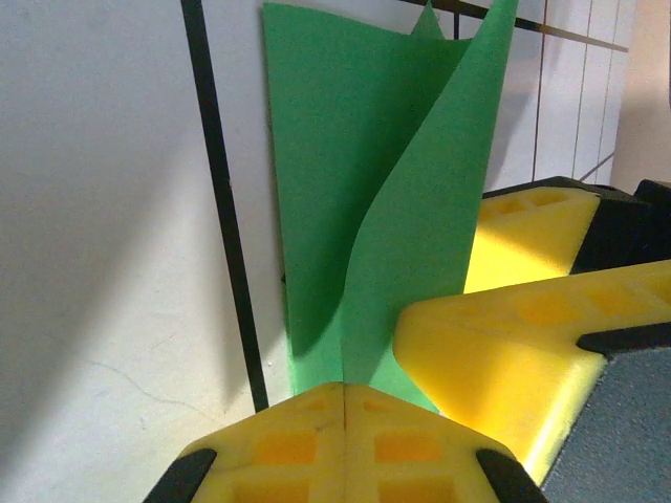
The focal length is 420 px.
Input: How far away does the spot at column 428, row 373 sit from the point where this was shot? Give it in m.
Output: It's about 0.09 m away.
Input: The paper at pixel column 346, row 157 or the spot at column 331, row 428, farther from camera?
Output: The more distant is the paper at pixel column 346, row 157.
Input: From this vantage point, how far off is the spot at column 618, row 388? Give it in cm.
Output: Its depth is about 7 cm.
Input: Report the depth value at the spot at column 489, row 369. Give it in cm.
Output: The spot at column 489, row 369 sits about 8 cm away.
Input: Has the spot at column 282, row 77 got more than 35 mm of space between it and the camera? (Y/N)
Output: Y
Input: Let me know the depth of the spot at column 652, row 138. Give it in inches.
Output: 19 in from the camera.
